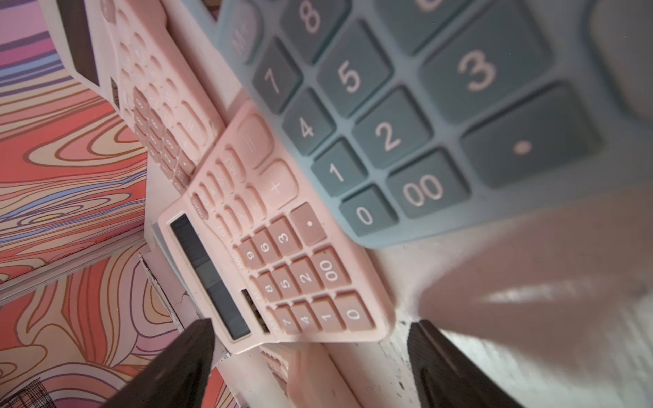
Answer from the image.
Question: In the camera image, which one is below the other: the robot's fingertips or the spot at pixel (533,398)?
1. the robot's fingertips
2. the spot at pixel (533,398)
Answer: 2

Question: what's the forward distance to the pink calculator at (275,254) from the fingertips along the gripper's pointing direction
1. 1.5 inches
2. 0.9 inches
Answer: 1

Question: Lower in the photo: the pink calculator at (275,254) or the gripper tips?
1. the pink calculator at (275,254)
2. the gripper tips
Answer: 2

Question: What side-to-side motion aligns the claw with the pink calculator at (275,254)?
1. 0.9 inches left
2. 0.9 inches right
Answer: 1

